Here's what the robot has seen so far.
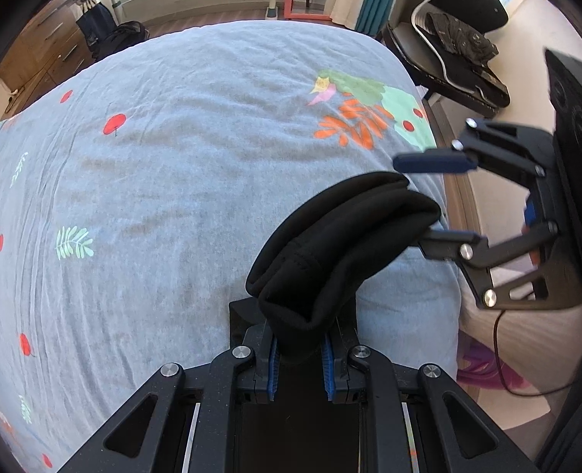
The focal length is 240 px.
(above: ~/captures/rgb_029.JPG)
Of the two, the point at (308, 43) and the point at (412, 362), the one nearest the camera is the point at (412, 362).
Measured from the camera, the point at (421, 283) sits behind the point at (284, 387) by 54 millimetres.
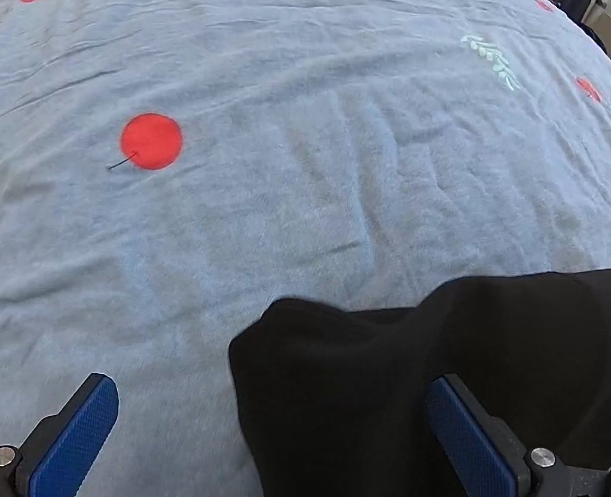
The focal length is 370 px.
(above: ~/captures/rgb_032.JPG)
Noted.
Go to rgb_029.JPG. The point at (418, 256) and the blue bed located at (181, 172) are 311 millimetres apart.
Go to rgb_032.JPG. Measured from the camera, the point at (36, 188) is 205 millimetres away.
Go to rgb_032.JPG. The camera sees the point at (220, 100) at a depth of 251 millimetres.
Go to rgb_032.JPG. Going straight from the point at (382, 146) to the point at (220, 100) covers 121 millimetres.
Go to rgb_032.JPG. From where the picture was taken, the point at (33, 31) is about 285 millimetres away.
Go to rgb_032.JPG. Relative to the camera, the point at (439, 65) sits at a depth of 303 millimetres.
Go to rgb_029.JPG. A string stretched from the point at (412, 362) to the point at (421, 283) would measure 104 millimetres.
